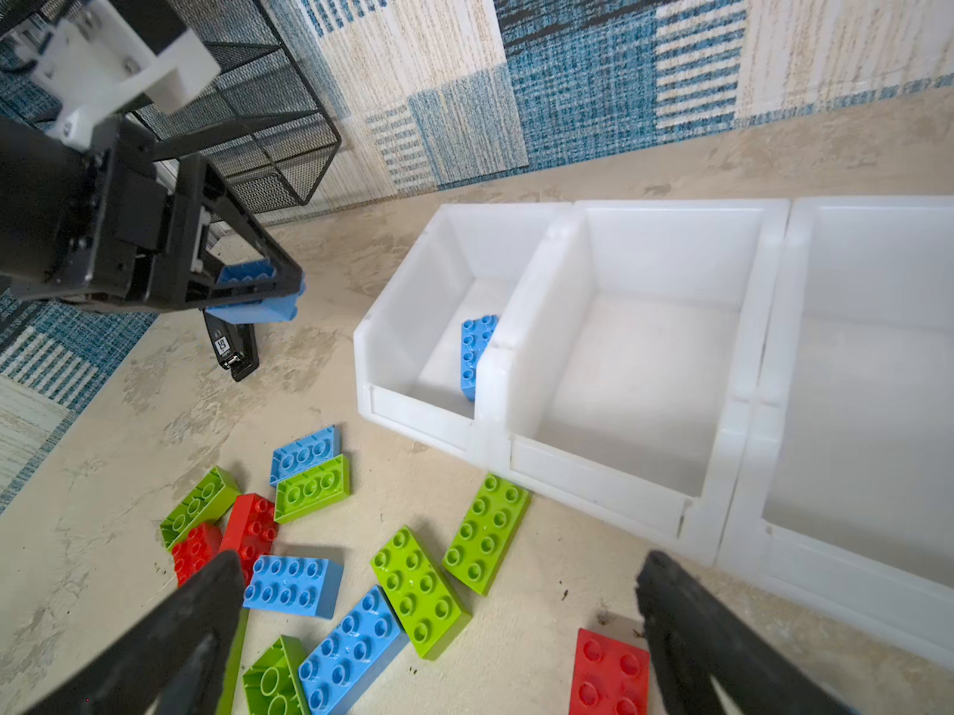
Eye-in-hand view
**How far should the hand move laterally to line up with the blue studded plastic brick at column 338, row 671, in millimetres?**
57 millimetres left

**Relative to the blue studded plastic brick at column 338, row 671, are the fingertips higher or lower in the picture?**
Higher

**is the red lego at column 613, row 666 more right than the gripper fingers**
Yes

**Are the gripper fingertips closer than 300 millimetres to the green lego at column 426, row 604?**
Yes

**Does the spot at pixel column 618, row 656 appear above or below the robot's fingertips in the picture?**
Below

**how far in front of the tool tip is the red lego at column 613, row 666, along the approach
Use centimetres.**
4 centimetres

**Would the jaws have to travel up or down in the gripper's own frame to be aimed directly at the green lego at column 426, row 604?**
Down

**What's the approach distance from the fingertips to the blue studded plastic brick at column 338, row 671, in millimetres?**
68 millimetres

